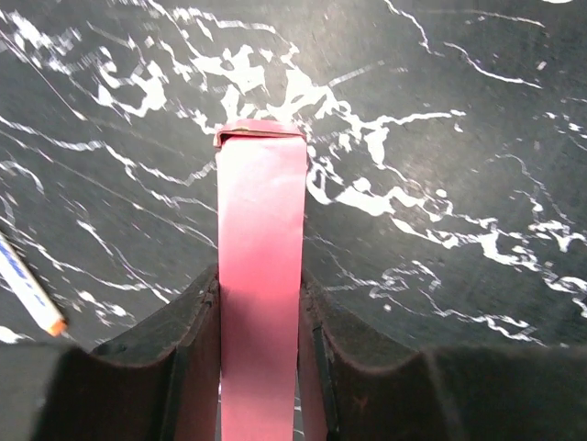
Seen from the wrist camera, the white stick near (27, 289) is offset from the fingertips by 0.146 meters left.
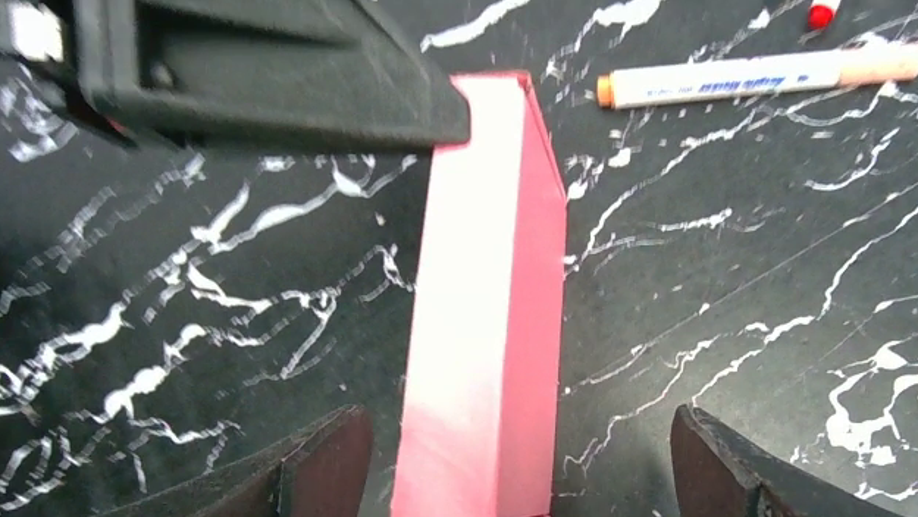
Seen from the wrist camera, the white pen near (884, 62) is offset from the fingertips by 0.136 meters right.
